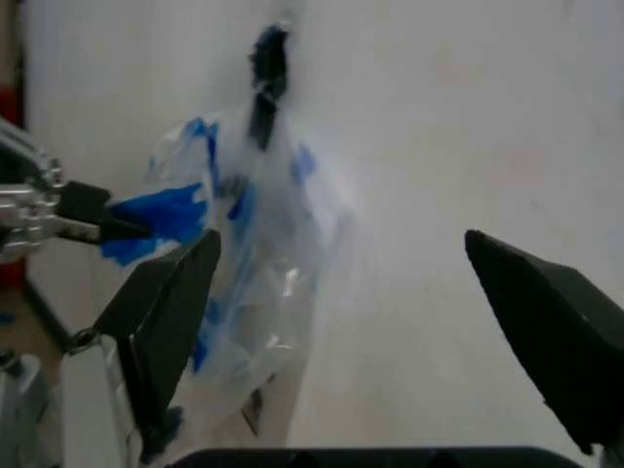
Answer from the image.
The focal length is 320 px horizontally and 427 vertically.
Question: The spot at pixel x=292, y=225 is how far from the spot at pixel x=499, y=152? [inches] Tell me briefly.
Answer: The distance is about 8.8 inches.

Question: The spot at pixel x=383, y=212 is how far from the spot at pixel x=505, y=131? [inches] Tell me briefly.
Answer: The distance is about 4.9 inches.

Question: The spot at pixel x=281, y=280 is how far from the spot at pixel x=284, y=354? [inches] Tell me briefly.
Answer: The distance is about 3.0 inches.

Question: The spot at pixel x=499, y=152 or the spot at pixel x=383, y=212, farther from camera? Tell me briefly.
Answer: Farther: the spot at pixel x=383, y=212

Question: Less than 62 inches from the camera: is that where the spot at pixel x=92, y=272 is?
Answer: Yes.

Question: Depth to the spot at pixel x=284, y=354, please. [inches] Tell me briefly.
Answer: The spot at pixel x=284, y=354 sits about 16.2 inches away.

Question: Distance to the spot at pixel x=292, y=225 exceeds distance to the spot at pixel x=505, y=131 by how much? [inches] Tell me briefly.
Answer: That's about 4.3 inches.

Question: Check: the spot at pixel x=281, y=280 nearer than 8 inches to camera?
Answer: No.

